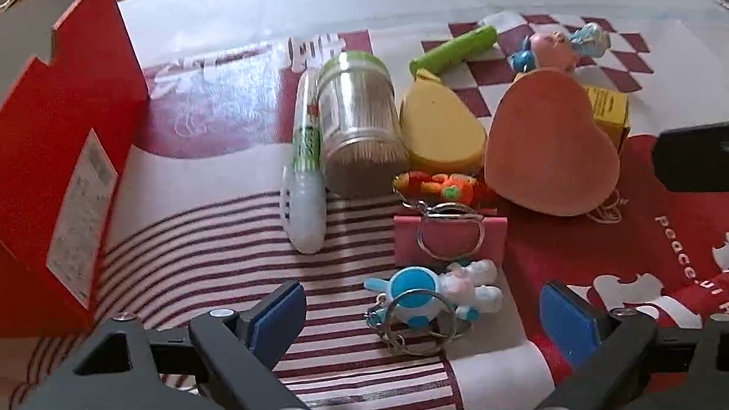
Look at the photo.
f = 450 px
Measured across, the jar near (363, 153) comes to 1.5 inches.
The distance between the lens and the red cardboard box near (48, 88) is 6.3 inches.
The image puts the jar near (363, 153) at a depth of 8.3 inches.
